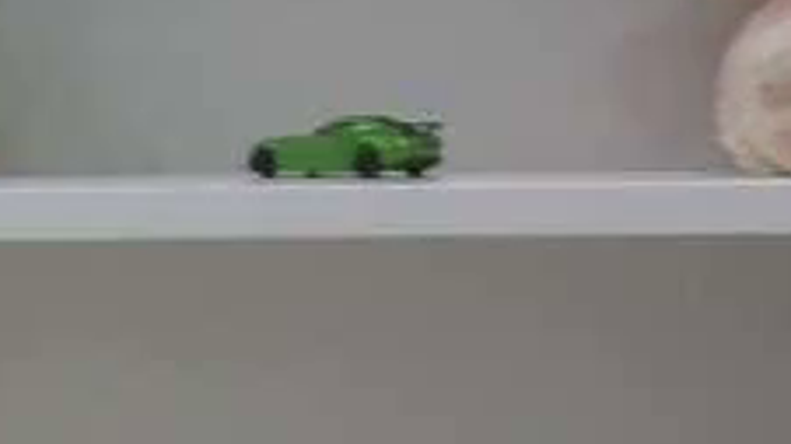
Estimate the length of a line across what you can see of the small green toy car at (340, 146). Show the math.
True span ≈ 7.6 cm
Edge pixels: (257, 146), (442, 146)
Apparent span = 442 − 257 = 185 px
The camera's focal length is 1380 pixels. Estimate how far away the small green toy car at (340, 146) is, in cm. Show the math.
Distance = focal length × true span / apparent span = 1380 × 7.6 / 185 = 56.7 cm
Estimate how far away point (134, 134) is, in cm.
71.1
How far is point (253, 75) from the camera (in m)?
0.708
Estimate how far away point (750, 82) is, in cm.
51.5
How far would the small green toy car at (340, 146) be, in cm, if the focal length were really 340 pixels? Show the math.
Distance = focal length × true span / apparent span = 340 × 7.6 / 185 = 14.0 cm
